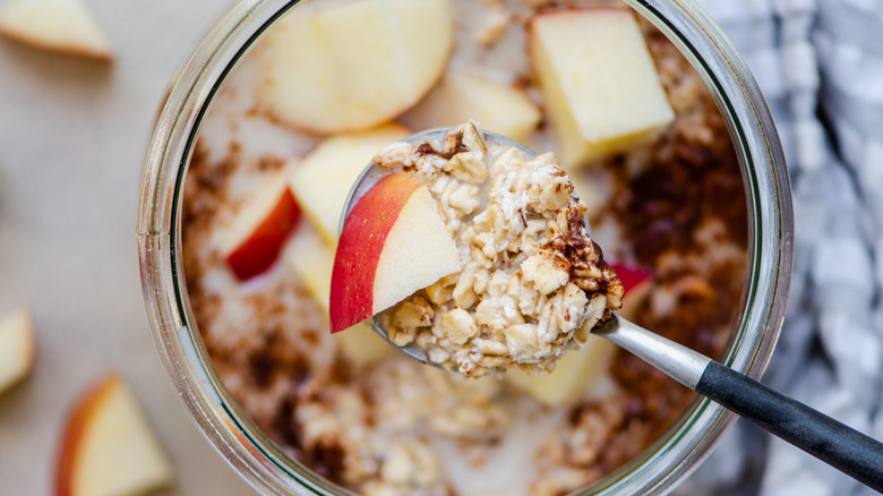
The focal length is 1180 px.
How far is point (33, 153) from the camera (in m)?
0.232
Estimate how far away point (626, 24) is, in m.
0.212
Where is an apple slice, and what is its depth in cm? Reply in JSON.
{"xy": [388, 250], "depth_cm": 18.2}
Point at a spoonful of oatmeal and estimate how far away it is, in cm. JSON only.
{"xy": [470, 256], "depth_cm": 18.2}
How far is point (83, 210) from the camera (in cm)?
23.2
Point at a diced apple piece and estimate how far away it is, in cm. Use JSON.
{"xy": [596, 80], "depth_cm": 20.8}
